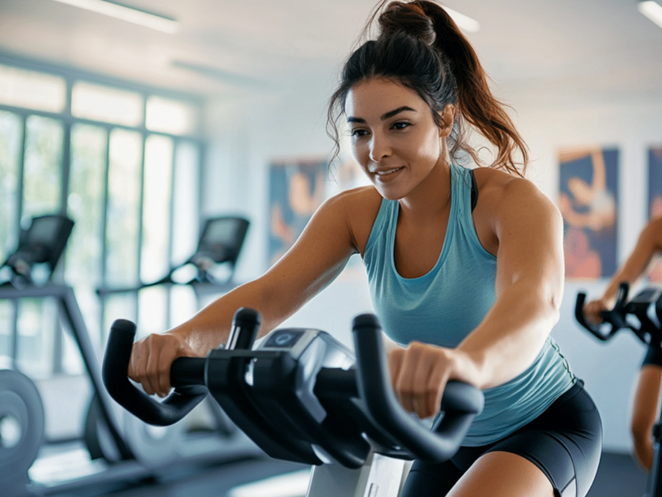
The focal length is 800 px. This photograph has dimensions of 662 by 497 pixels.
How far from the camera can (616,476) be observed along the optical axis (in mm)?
4848

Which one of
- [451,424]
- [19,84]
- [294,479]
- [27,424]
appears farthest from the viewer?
[19,84]

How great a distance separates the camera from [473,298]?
1227 millimetres

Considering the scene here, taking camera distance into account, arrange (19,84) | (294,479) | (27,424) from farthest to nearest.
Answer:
(19,84) → (294,479) → (27,424)

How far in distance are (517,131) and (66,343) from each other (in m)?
5.35

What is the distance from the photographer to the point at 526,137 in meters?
5.87

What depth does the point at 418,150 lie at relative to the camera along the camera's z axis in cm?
117

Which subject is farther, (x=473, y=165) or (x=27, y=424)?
(x=473, y=165)

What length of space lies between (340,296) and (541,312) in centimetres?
556

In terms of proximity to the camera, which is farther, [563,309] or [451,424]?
[563,309]

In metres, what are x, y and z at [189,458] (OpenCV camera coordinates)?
(-0.87, 1.28, 4.90)

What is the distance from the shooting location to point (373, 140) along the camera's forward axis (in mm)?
1149

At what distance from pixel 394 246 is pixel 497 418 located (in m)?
0.32

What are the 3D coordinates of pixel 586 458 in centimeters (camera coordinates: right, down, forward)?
(40, 33, 125)

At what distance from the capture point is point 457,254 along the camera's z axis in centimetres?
124

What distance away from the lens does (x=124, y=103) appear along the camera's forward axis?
6614 millimetres

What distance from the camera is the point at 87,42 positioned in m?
5.35

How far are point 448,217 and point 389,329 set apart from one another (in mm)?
212

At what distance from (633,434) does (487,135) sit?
7.21 feet

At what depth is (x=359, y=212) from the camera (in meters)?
1.40

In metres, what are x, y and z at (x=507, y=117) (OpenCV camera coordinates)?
(0.31, -0.23, 1.40)

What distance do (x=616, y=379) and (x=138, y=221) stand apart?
397 cm
